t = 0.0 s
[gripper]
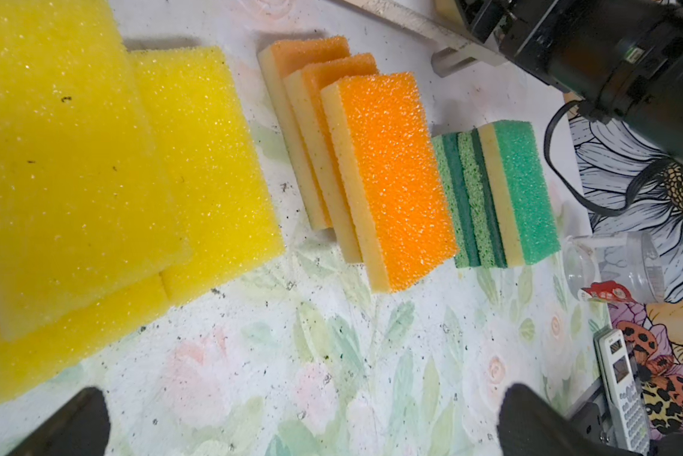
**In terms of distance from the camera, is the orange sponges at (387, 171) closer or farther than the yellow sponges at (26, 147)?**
Farther

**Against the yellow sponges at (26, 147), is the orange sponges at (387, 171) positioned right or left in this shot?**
Right

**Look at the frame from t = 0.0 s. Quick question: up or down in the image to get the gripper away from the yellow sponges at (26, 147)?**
Down

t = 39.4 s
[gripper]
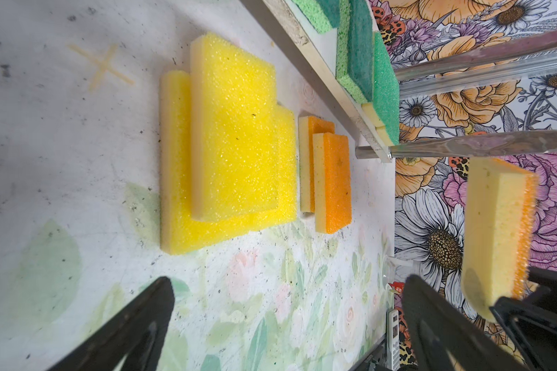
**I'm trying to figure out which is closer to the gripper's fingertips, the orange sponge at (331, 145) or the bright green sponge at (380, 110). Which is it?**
The orange sponge

